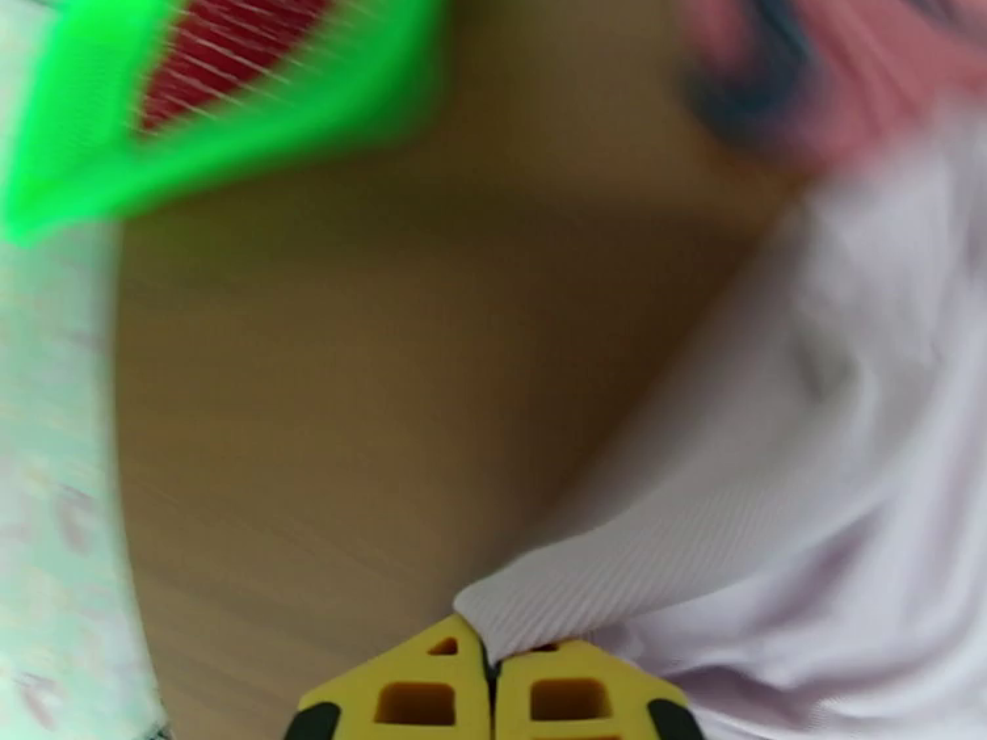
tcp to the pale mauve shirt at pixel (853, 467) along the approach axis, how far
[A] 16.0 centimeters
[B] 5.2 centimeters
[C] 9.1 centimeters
C

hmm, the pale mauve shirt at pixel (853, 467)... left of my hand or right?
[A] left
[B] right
B

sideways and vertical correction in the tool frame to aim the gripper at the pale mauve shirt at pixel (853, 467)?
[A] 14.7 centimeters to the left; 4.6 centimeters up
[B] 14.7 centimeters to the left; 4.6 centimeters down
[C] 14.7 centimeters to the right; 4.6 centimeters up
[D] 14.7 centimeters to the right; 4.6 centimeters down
D

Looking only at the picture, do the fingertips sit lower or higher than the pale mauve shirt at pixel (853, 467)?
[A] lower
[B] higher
A

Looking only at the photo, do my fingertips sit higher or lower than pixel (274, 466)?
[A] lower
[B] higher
A

